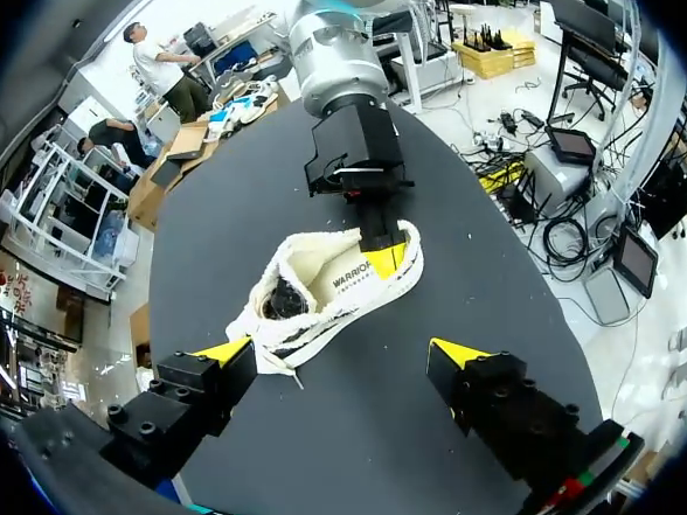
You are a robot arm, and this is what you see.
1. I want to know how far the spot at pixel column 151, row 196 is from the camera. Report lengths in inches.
~47.5 in.
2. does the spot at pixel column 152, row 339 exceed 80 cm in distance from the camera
Nope.
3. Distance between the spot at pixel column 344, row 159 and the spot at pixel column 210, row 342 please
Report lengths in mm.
~336 mm.
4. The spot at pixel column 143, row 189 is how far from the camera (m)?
~1.248 m.
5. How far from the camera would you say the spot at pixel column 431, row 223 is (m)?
~0.292 m.
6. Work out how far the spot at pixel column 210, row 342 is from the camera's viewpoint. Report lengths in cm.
~34.0 cm.
